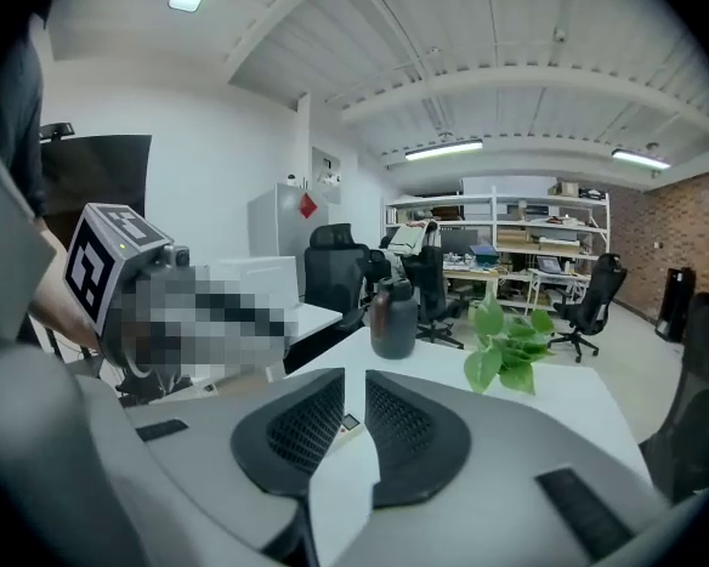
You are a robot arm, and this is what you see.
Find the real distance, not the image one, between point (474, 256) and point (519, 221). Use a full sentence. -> The vector from point (474, 256) to point (519, 221) has a length of 0.96 m.
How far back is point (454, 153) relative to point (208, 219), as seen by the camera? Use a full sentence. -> Seen from the camera, point (454, 153) lies further off than point (208, 219) by about 1.57 m.
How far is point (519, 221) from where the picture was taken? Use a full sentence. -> The distance between the camera and point (519, 221) comes out to 2.07 m.
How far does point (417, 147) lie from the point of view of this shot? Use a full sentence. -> Point (417, 147) has a depth from the camera of 2.84 m.
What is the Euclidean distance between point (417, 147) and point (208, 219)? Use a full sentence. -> Going straight from point (417, 147) to point (208, 219) covers 3.51 m.
